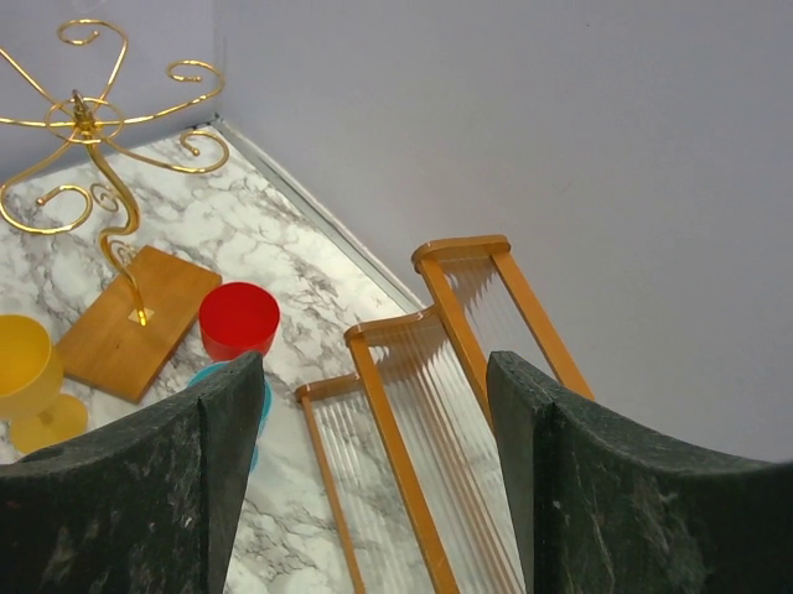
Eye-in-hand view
<question>Would you need to slide right to line up with the red bowl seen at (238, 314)? Write 1 for yes and 0 for no.</question>
<answer>0</answer>
<question>Robot, how far forward along the gripper's axis is the red bowl from your fingertips? Answer in a sentence.</question>
<answer>It's 10.0in.</answer>
